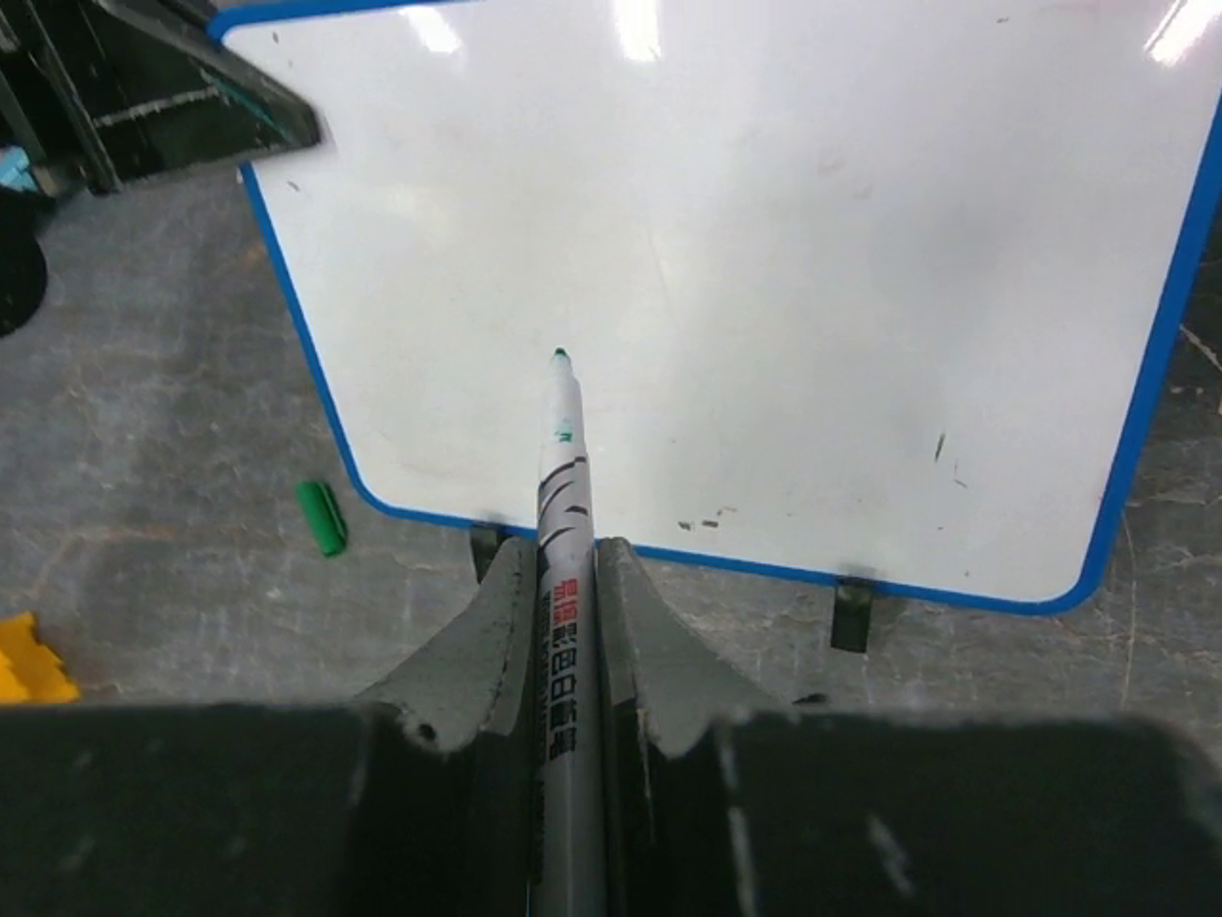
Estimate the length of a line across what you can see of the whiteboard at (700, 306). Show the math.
Actual size ≈ 29.5 cm
Endpoints: (293, 306), (1180, 306)
Apparent size = 1180 − 293 = 887 px
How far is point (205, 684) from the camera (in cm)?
42.5
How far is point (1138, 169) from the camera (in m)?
0.20
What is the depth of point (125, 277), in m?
0.51
